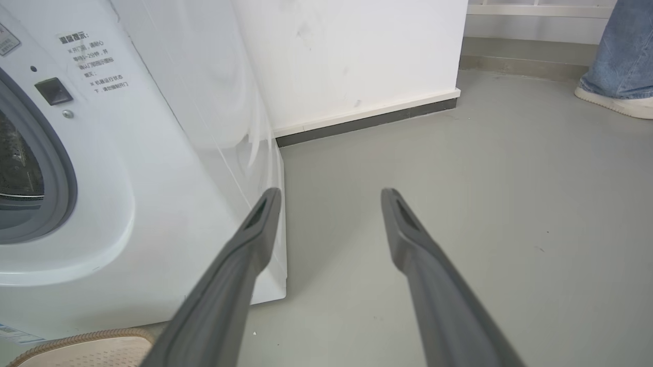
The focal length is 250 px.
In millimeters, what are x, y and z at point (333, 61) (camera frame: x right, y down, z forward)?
(22, -381, 787)

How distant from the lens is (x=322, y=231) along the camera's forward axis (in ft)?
2.144

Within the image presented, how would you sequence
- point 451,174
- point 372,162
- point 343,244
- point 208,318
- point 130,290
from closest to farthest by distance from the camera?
point 208,318
point 130,290
point 343,244
point 451,174
point 372,162

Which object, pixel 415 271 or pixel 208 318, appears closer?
pixel 208 318

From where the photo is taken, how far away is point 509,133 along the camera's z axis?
810mm

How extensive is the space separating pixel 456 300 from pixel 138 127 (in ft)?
0.926

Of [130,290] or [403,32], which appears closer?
[130,290]

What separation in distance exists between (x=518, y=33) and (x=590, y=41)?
30.3 centimetres

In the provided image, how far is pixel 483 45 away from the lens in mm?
1246

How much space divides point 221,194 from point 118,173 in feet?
0.376

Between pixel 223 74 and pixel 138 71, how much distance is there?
0.231m

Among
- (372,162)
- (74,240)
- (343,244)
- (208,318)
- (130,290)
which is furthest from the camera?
(372,162)

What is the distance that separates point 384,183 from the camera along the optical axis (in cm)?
74.0

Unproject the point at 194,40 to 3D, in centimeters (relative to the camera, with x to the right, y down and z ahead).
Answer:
(-17.0, -18.5, 32.2)

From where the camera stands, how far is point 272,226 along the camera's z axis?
0.097 meters

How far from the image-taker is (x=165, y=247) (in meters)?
0.353

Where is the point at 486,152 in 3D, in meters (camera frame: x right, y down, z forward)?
(0.482, -0.094, 0.764)

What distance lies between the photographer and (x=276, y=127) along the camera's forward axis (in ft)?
3.019

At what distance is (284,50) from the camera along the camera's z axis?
74.9 centimetres

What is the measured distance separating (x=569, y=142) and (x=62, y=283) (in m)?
1.221

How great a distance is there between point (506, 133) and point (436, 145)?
0.227m

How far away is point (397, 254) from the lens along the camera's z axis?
0.299 feet

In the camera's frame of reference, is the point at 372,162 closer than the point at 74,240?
No
